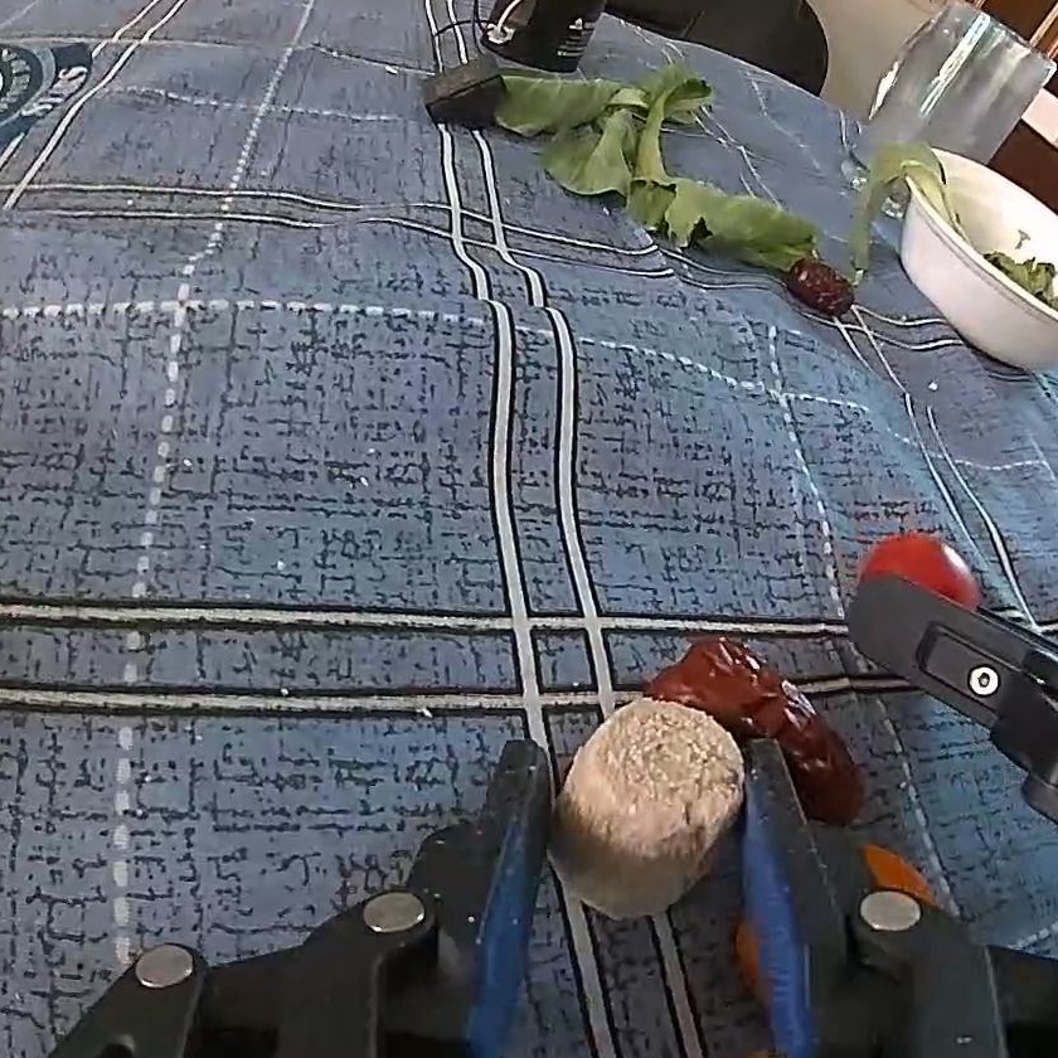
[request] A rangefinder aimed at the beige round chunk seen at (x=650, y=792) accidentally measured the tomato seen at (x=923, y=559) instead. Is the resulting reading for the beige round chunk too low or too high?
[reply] Too high.
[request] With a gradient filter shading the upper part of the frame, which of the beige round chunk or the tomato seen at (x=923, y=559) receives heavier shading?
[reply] The tomato.
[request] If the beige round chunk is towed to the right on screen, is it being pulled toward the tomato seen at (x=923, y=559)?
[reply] Yes.
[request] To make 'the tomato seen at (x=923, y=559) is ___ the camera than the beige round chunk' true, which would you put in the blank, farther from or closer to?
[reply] Farther from.
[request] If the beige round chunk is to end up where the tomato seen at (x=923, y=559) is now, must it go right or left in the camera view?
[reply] Right.
